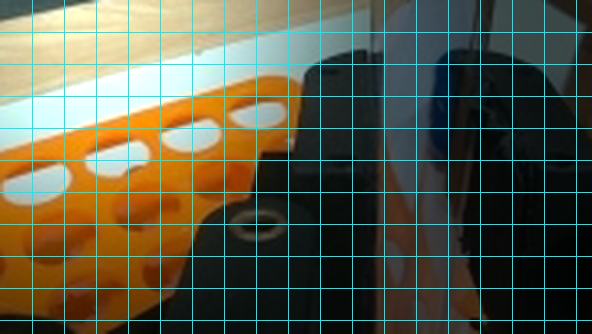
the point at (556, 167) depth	7.2 cm
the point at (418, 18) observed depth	6.7 cm
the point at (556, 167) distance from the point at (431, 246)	2.0 cm
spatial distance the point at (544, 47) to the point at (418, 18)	30.9 cm
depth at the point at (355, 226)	7.9 cm
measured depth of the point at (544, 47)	35.0 cm
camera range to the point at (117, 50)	36.5 cm
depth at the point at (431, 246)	8.6 cm
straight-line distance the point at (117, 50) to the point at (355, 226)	30.9 cm
